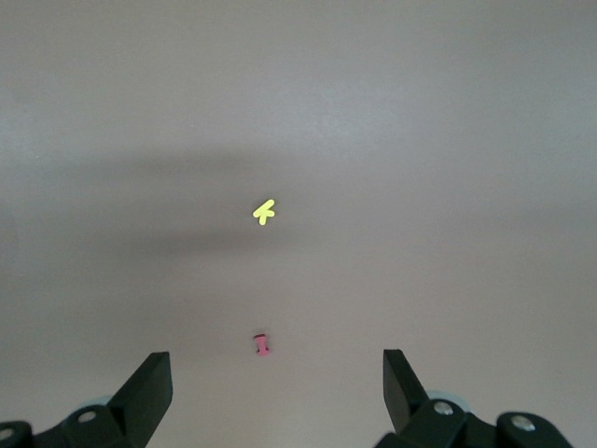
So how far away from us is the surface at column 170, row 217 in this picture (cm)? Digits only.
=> 48.4
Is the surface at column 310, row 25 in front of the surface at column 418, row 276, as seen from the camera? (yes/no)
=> Yes.
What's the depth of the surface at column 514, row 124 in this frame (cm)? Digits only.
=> 49.3
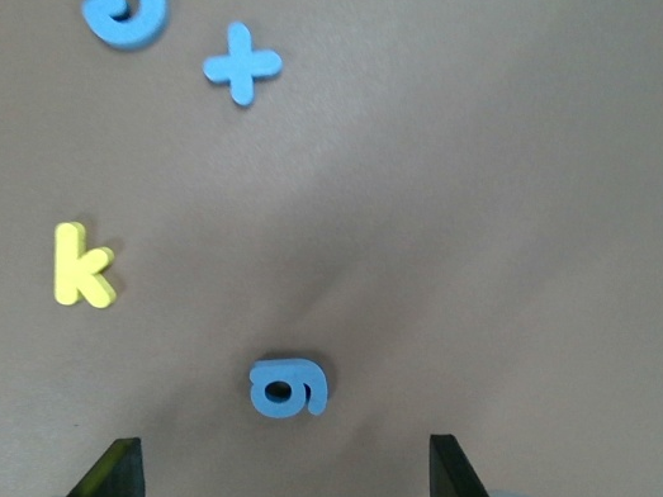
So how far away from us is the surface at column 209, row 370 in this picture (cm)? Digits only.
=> 20.8
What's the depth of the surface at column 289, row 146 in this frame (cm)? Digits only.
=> 20.2
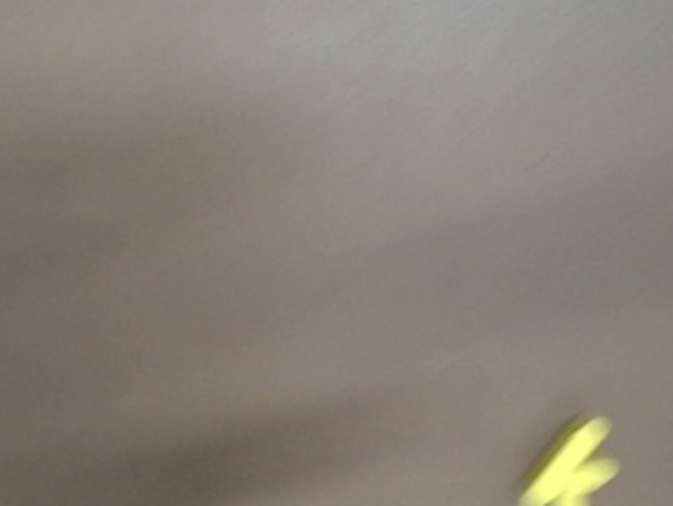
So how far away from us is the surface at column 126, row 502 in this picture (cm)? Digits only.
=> 25.6
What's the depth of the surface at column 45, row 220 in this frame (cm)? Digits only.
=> 23.8
